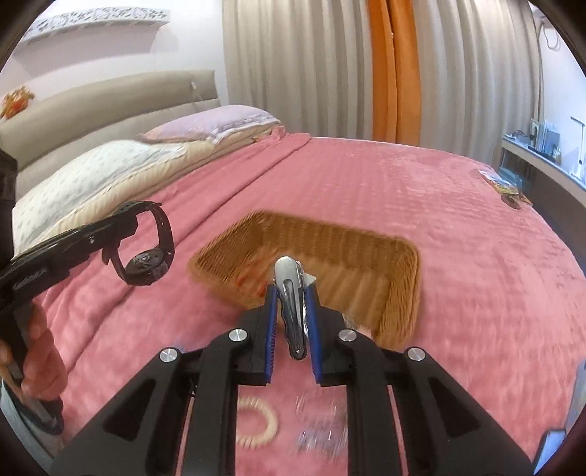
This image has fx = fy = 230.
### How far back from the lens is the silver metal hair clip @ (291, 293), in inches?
4.6 in

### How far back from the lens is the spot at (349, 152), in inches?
38.2 in

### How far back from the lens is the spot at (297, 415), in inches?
6.8 in

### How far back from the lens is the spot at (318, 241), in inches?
14.3 in

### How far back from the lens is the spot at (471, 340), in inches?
8.0 in

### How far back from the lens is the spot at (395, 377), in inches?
2.4 in

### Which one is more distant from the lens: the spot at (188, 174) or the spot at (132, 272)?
The spot at (188, 174)

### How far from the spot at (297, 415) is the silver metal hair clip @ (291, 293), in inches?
6.2 in

